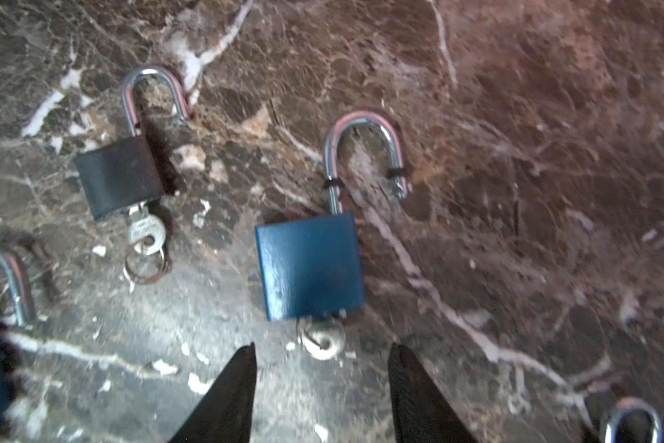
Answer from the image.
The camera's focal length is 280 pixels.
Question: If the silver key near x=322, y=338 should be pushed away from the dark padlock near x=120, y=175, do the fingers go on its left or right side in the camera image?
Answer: left

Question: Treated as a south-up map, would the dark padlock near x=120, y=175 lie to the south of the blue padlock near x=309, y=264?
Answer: yes

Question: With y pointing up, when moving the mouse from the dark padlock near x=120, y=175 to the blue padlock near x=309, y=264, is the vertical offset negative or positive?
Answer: negative

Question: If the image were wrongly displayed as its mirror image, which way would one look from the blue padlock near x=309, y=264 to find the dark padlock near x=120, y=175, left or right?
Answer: right

